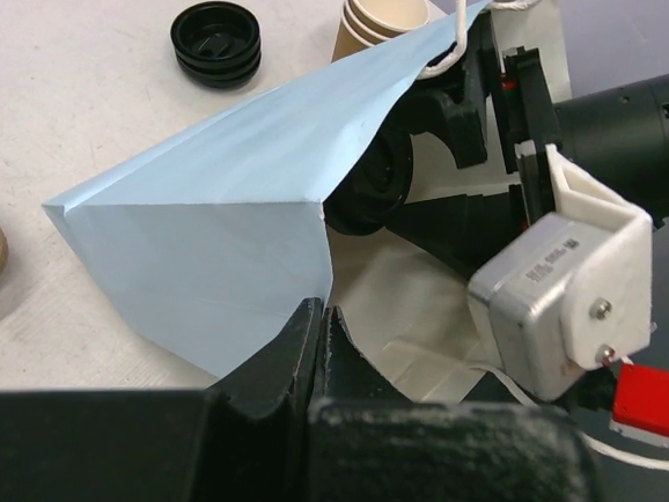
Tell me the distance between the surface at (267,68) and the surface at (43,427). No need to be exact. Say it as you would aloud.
Fifty-five centimetres.
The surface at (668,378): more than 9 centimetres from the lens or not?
Yes.
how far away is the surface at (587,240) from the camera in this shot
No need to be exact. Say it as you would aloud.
Twelve centimetres.
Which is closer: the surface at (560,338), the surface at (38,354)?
The surface at (560,338).
